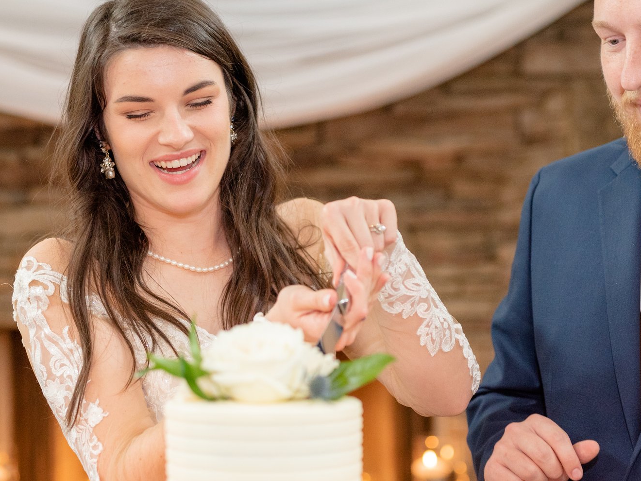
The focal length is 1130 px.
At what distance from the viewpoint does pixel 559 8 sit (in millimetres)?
3891

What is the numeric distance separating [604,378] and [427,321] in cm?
32

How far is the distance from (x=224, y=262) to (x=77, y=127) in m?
0.41

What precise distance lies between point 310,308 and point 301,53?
253 centimetres

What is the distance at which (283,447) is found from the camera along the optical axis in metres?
1.22

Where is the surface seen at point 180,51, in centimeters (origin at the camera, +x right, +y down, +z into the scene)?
(-26, -35, 208)

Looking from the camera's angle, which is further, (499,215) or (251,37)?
(499,215)

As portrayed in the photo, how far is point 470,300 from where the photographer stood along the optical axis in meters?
4.63

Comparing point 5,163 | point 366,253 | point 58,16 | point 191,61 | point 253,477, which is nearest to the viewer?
point 253,477

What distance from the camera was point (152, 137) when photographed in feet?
6.79

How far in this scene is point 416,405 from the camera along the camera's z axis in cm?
211

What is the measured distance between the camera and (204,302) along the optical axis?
2270mm

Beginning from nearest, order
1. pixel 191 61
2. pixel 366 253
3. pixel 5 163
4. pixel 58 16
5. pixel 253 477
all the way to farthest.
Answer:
pixel 253 477
pixel 366 253
pixel 191 61
pixel 58 16
pixel 5 163

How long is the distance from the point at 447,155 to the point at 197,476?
3329mm

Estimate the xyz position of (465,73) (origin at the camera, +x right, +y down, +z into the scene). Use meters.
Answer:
(0.55, -0.63, 4.34)

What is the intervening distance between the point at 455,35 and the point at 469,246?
3.48ft

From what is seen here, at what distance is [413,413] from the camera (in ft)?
16.0

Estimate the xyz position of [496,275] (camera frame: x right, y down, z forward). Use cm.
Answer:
(71, 14, 463)

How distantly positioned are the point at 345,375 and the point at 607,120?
316 centimetres

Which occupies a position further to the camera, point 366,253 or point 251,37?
point 251,37

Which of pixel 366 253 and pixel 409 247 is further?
pixel 409 247

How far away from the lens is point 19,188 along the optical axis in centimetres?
468

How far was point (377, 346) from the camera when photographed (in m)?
2.12
